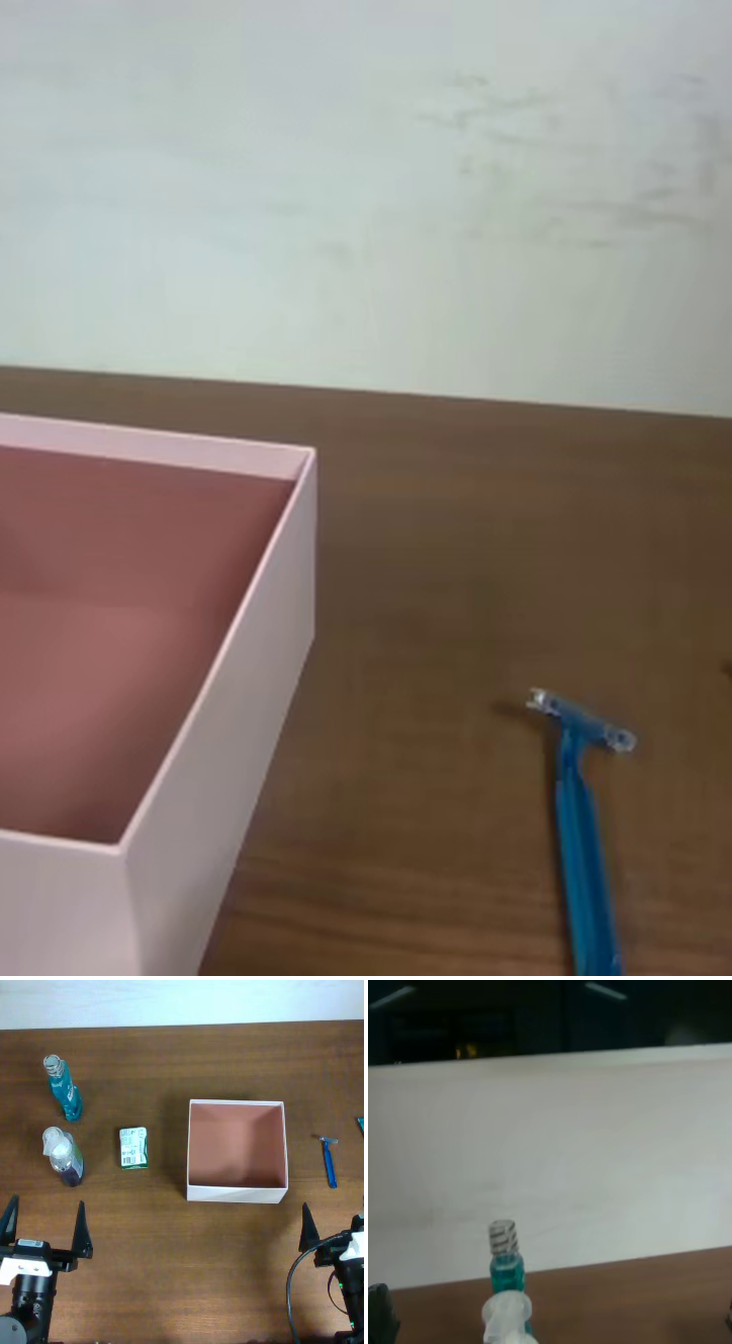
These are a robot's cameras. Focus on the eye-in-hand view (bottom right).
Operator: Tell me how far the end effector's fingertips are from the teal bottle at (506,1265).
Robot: 30 cm
